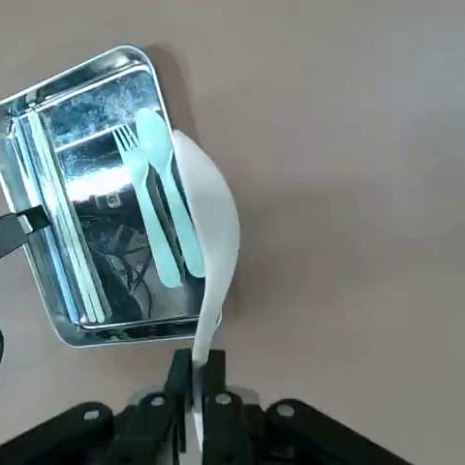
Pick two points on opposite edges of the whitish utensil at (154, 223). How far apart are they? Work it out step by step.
True size ~ 15.9 cm
Opposite edges: (122, 125), (175, 287)
Size in the image = sqrt((175 - 122)**2 + (287 - 125)**2) = 170 px
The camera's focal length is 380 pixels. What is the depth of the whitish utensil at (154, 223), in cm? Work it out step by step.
Depth = focal length * true size / size in the image = 380 * 15.9 / 170 = 35.5 cm
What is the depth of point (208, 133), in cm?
32.1
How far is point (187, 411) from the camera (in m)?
0.125
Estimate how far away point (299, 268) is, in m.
0.322
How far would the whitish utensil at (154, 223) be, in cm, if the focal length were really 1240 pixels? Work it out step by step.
Depth = focal length * true size / size in the image = 1240 * 15.9 / 170 = 116.0 cm
